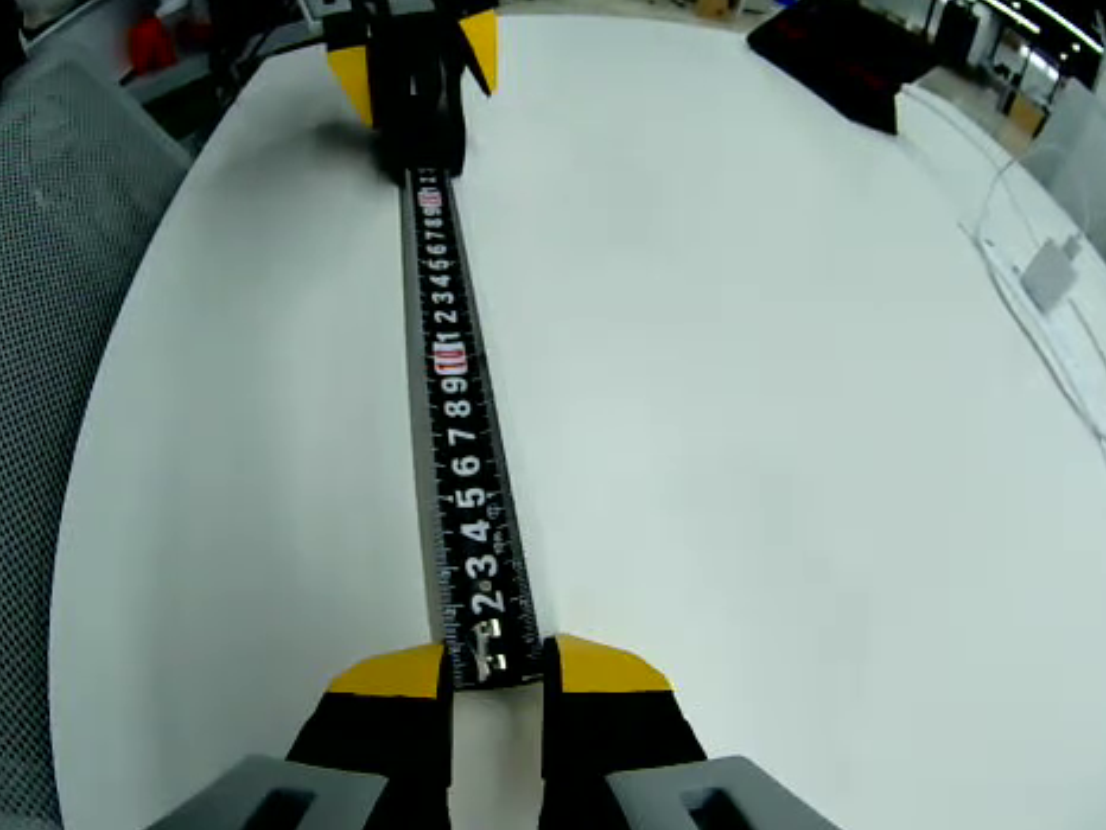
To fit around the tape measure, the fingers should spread 2.4 cm.
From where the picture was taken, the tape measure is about 11.7 cm away.
